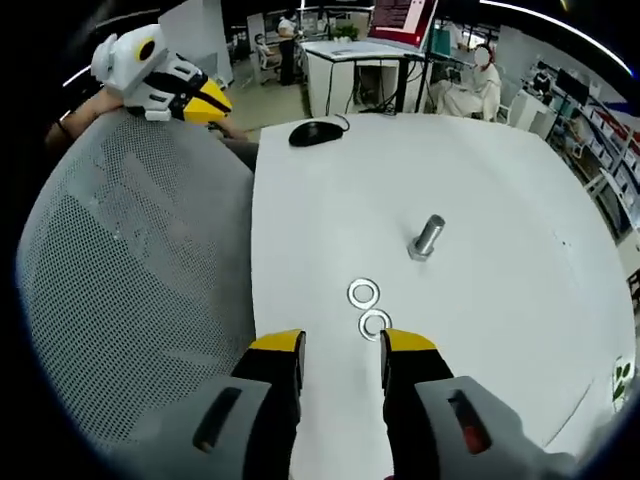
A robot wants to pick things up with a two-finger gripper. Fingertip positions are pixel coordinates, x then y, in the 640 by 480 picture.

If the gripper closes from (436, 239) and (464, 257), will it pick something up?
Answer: No

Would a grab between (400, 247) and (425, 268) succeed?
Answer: No

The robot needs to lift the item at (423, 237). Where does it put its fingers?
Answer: [[411, 228], [444, 248]]

